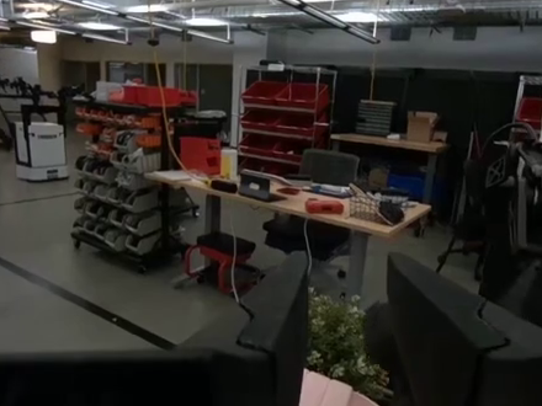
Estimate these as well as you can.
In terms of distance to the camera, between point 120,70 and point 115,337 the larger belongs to point 120,70.
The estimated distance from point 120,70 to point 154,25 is 0.85 meters.
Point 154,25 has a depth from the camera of 5.88 meters.
